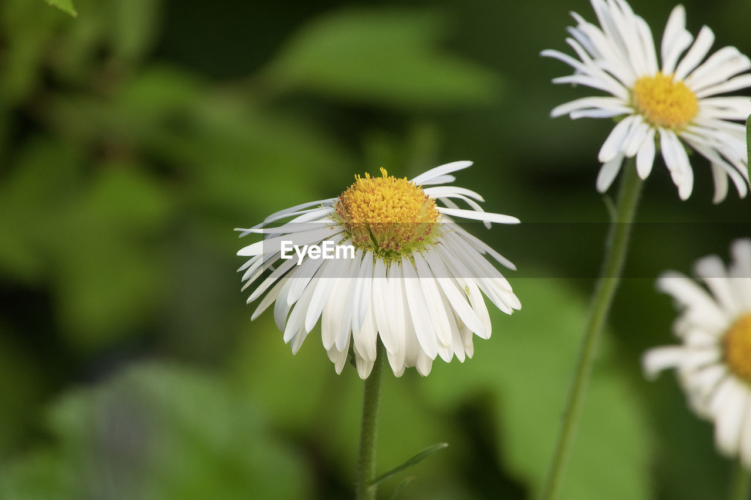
1. Longest visible extent of the white petal at (x=292, y=238)? (Unit: centimeters)
1.6 cm
2. Can you estimate how wide the white daisy flower at (x=383, y=272) actually is? (Unit: centimeters)
4.1 cm
3. How broad is the flower disc florets at (x=388, y=216)? (Unit: centimeters)
1.6 cm
4. how far the flower stem at (x=369, y=432) from the white petal at (x=292, y=238)
(Unit: centimeters)
3.2 cm
